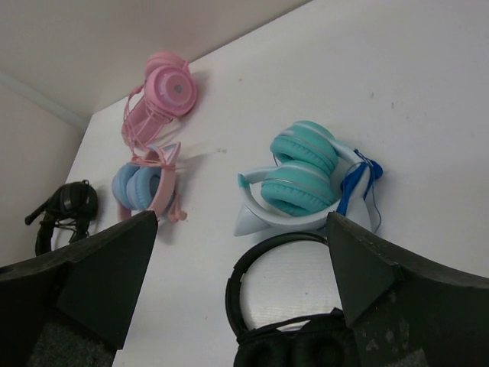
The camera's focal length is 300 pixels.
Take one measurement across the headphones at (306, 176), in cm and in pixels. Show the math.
Actual span ≈ 17.8 cm
Opposite edges: (238, 179), (382, 173)
Apparent span = √((382 − 238)² + (179 − 173)²) = 144 px
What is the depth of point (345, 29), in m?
0.510
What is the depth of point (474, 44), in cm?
37.6
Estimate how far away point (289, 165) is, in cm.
35.2
